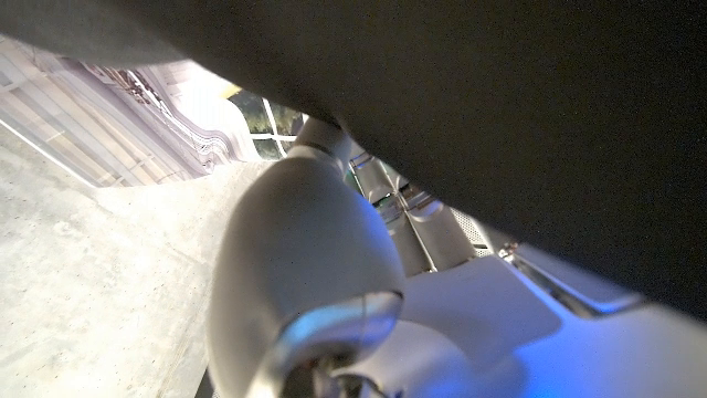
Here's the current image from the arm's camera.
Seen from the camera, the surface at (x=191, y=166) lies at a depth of 27 inches.
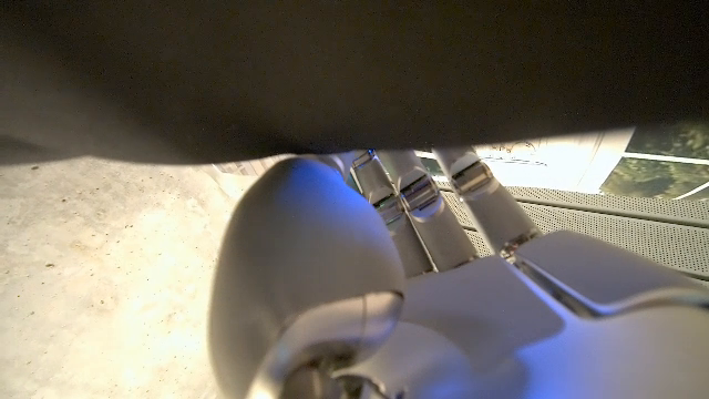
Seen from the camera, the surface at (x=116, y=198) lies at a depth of 24 inches.
